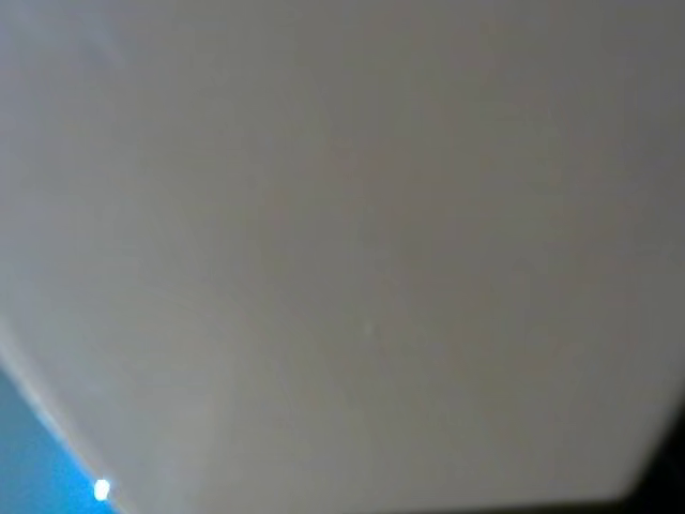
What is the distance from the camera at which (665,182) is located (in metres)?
0.117

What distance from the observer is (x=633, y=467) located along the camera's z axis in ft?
0.357

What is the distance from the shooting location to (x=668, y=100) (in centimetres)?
11.1

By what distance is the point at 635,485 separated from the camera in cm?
10.6

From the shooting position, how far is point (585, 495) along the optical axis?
12.8 centimetres
